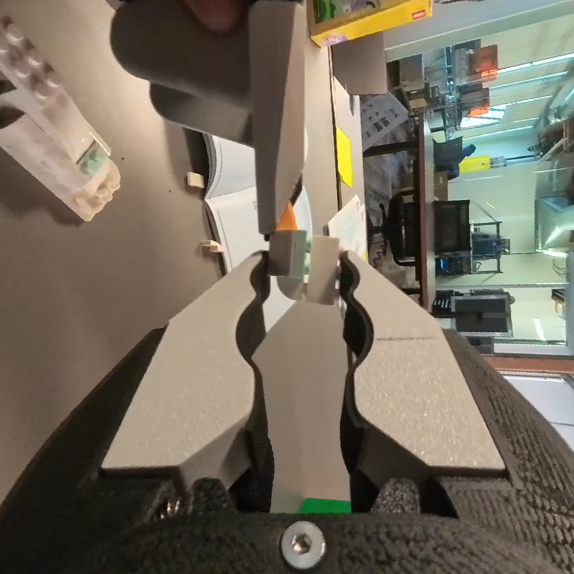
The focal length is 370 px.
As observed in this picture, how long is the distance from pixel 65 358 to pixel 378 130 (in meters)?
2.51

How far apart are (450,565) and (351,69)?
688 mm

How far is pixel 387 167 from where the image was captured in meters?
4.93

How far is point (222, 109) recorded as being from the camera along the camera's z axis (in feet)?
0.49

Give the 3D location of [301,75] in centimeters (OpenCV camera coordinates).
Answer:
(0.5, -6.3, 11.0)

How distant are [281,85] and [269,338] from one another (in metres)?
0.26

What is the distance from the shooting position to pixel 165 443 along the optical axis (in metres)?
0.07

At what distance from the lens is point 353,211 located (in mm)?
590

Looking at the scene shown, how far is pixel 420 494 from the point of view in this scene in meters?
0.06

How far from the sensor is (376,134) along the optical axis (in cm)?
234.5

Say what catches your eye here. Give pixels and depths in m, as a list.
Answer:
- white brick [322,269]: 0.127 m
- pale green plate [301,252]: 0.120 m

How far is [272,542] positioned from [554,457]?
5.0 cm

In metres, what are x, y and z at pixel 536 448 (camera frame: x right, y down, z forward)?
(0.045, 0.029, 0.064)

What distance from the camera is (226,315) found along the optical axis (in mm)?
101

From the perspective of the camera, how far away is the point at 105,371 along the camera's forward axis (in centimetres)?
19.0
